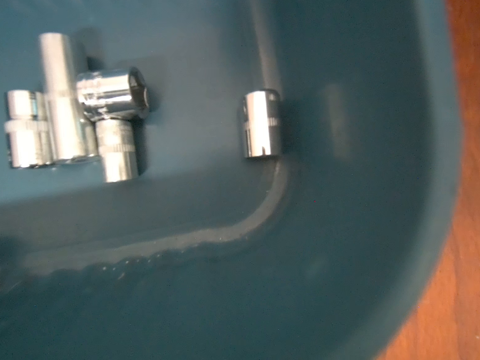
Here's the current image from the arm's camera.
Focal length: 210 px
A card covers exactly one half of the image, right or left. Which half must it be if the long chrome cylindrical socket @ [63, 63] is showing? Right.
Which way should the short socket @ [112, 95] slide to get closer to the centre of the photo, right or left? Right.
